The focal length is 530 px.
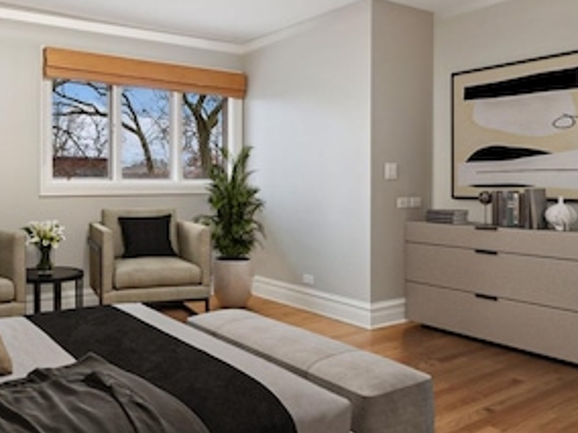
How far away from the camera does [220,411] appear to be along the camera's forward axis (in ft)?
5.05

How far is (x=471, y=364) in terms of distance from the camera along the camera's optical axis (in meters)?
3.70

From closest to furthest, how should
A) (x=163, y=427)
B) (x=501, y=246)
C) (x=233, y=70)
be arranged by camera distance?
1. (x=163, y=427)
2. (x=501, y=246)
3. (x=233, y=70)

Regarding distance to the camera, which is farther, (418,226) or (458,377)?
(418,226)

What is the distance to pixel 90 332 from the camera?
2.14 meters

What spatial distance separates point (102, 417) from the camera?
1.36 meters

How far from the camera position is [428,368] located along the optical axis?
3548mm

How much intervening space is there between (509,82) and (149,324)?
338cm

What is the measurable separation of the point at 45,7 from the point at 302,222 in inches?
112

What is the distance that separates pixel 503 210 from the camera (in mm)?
4164

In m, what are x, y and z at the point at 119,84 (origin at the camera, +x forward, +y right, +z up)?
(4.52, -1.55, 1.20)

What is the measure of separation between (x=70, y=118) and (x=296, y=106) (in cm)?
205

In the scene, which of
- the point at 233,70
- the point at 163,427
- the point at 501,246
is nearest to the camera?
the point at 163,427

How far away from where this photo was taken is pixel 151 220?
14.5 ft

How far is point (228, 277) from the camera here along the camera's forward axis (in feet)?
15.3

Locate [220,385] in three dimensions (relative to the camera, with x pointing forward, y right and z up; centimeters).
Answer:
(169, -23, -53)

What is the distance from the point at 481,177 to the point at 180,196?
2580 mm

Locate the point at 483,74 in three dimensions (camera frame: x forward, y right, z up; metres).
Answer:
(4.53, 1.43, 1.13)

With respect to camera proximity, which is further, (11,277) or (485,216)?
(485,216)

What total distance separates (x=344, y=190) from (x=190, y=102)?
1867 millimetres

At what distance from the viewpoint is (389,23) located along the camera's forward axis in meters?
4.40

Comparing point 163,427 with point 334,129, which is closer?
point 163,427

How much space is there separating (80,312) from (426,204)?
127 inches
